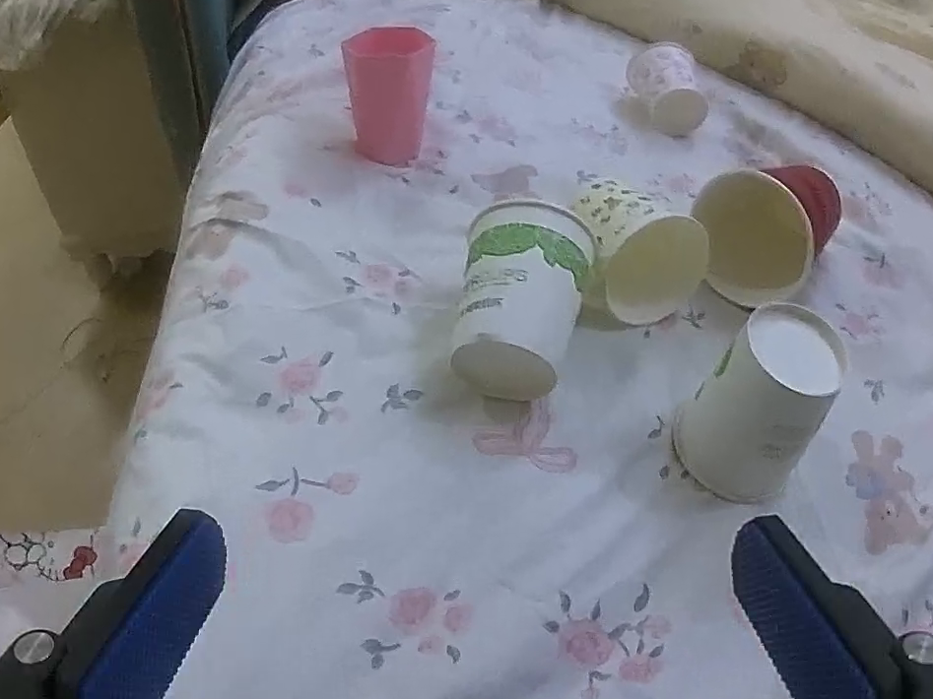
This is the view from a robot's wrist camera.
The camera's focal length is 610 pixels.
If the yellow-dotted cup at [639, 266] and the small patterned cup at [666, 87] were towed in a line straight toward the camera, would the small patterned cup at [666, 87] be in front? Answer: no
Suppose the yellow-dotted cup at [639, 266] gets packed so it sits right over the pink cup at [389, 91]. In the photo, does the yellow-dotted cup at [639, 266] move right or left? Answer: left
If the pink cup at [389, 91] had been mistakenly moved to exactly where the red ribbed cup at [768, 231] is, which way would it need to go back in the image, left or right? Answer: left
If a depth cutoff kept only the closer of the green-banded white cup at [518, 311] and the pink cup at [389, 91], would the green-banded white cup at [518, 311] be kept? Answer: yes
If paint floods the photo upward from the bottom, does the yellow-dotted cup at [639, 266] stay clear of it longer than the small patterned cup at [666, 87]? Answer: no
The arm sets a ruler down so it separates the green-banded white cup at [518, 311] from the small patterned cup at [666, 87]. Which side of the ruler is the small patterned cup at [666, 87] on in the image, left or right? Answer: right
